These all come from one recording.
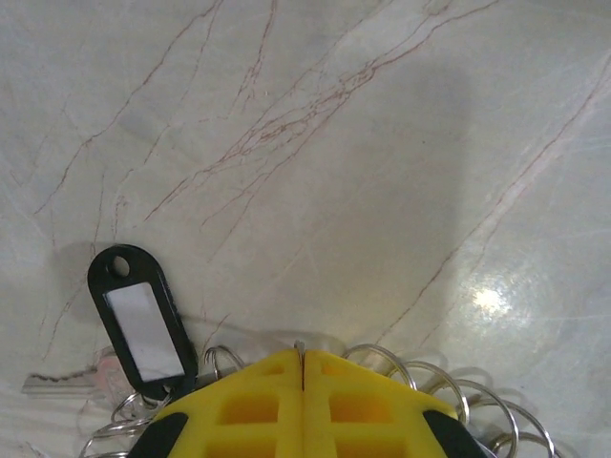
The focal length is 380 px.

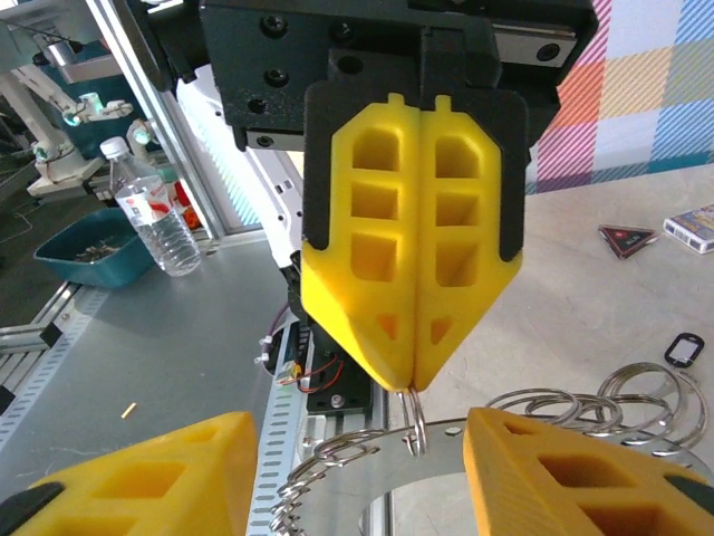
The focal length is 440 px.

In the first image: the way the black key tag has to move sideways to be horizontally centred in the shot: right.
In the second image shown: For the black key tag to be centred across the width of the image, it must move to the left.
